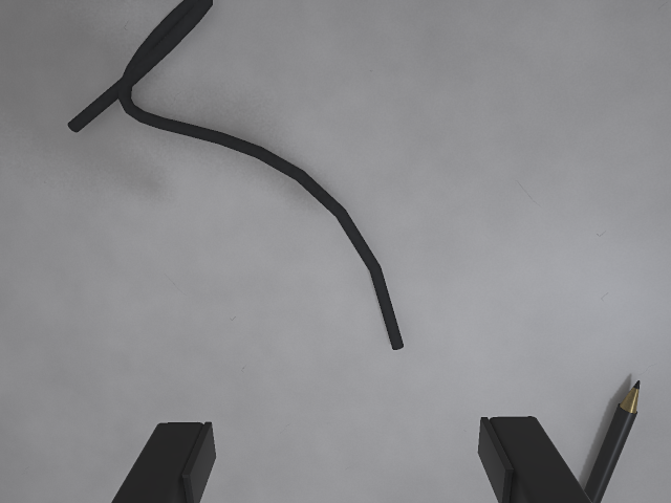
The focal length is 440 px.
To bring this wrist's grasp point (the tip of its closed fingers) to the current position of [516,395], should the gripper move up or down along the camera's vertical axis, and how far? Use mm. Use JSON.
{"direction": "down", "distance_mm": 32}

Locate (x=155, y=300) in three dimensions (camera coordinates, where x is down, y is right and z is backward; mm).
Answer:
(28, -103, -250)

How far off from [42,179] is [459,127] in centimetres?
22.7

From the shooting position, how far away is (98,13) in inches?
8.68

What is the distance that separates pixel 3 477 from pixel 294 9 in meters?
0.352

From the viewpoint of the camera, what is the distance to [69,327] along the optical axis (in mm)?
264

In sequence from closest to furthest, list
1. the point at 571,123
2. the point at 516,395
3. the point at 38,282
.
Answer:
the point at 571,123
the point at 516,395
the point at 38,282

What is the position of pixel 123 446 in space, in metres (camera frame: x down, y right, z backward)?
(0.124, -0.134, -0.276)

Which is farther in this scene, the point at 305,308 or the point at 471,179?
the point at 305,308

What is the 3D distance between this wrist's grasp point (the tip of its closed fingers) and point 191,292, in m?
0.168

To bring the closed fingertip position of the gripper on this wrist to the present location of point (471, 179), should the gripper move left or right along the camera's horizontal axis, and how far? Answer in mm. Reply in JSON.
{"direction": "right", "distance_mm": 62}

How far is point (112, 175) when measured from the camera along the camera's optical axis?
238 mm

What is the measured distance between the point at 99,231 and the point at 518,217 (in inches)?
8.80

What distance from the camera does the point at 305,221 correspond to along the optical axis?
0.225 meters

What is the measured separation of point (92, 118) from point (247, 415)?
0.604 ft

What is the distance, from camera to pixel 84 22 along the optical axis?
0.730 feet

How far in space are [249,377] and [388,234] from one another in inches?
4.54

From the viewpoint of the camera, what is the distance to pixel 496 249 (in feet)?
0.694

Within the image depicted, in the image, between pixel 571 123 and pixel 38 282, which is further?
pixel 38 282

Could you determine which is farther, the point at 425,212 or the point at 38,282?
the point at 38,282

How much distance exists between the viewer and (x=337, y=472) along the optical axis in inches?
9.97

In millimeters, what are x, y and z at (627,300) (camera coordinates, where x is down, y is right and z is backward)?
(23, 138, -206)

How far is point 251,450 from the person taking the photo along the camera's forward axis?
0.260 m

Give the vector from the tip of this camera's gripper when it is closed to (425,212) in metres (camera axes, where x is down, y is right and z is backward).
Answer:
(-0.062, 0.041, -0.113)

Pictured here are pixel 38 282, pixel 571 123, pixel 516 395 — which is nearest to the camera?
pixel 571 123

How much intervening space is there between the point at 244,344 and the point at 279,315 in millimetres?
28

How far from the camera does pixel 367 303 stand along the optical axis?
0.229m
